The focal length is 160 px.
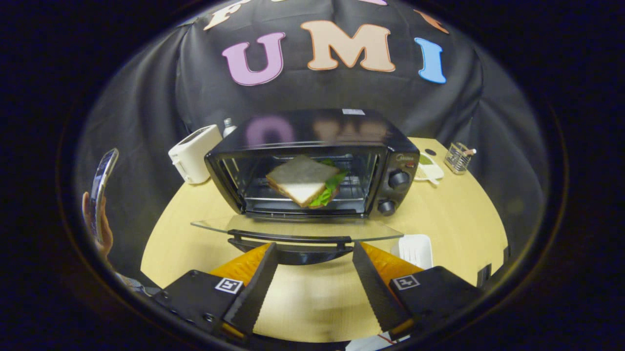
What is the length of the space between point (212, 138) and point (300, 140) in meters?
0.460

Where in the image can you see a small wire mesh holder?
(458,157)

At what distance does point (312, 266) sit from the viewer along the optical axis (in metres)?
0.243

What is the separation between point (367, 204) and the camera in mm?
276

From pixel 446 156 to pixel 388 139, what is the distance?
0.486 m

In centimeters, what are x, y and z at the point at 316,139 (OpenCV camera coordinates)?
(0.0, -6.6, 20.9)

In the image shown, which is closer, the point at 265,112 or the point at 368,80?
the point at 368,80

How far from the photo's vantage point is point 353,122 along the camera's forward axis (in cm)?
26.3

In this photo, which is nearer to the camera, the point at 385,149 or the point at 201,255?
the point at 385,149

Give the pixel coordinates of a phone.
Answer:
[102, 187]

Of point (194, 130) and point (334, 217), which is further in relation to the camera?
point (194, 130)

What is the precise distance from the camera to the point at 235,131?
0.270 meters

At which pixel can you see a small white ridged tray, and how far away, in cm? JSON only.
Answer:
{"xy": [415, 248], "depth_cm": 22.6}

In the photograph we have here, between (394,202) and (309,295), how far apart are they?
0.236 meters

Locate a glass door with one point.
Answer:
(296, 229)

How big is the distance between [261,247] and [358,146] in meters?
0.173

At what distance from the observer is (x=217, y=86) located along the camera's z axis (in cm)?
50.2

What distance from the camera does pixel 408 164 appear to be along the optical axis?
20.3cm

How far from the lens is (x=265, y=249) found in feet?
0.412

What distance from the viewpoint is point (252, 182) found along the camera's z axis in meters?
0.339

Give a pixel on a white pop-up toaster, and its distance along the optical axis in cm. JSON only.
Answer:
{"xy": [193, 153], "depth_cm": 39.0}

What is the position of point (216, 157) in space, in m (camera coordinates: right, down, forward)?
(-0.155, -0.044, 0.212)
